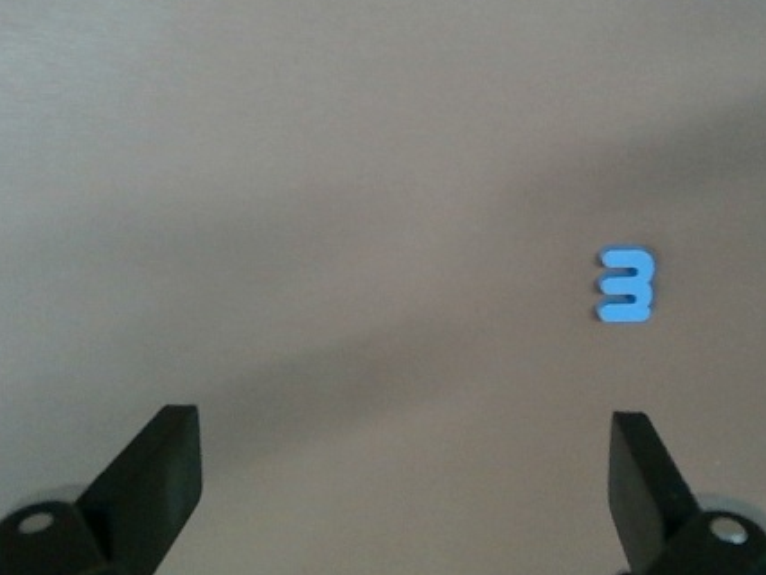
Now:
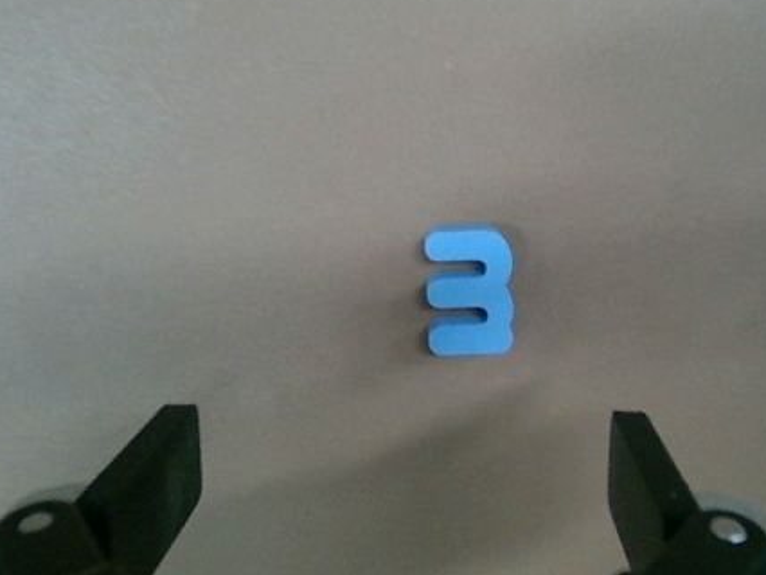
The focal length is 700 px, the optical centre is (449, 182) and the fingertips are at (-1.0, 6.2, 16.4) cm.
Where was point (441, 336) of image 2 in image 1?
[606, 310]
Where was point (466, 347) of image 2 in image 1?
[621, 317]
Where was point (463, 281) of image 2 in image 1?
[622, 279]
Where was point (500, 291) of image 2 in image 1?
[645, 286]
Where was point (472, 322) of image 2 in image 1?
[625, 303]
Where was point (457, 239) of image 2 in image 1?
[621, 255]
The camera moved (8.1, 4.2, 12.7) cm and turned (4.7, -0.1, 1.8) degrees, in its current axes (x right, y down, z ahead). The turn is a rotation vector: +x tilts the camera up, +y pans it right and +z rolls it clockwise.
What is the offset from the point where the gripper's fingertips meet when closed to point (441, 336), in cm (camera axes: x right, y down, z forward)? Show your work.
In image 1: (606, 310)
Lens distortion: small
Corrected for the turn = (606, 310) rotated by (-4.7, 0.1, -1.8) degrees = (615, 365)
Disparity in x = 615 - 441 = 174 px
Pixels from centre = 615 - 449 = 166 px
Depth = (focal length * move right - pixels from centre * move ahead) / disparity = (700 * 8.1 - 166 * 12.7) / 174 = (5670 - 2108.2) / 174 = 3561.8 / 174 = 20.5 cm
Right of the camera = (x - centre x) * depth / focal length = (441 - 449) * 20.5 / 700 = -0.2 cm
Down from the camera = (y - centre y) * depth / focal length = (336 - 182) * 20.5 / 700 = 4.5 cm
From the fingertips = (right, down, depth) - fingertips = (-0.2, 4.5, 20.5) - (-1.0, 6.2, 16.4) = (0.8, -1.7, 4.1) cm
Between the fingers? no
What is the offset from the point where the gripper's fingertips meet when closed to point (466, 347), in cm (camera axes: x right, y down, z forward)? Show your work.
In image 1: (621, 317)
Lens distortion: small
Corrected for the turn = (621, 317) rotated by (-4.7, 0.1, -1.8) degrees = (631, 372)
Disparity in x = 631 - 466 = 165 px
Pixels from centre = 631 - 449 = 182 px
Depth = (focal length * move right - pixels from centre * move ahead) / disparity = (700 * 8.1 - 182 * 12.7) / 165 = (5670 - 2311.4) / 165 = 3358.6 / 165 = 20.4 cm
Right of the camera = (x - centre x) * depth / focal length = (466 - 449) * 20.4 / 700 = 0.5 cm
Down from the camera = (y - centre y) * depth / focal length = (347 - 182) * 20.4 / 700 = 4.8 cm
From the fingertips = (right, down, depth) - fingertips = (0.5, 4.8, 20.4) - (-1.0, 6.2, 16.4) = (1.5, -1.4, 4.0) cm
Between the fingers? no
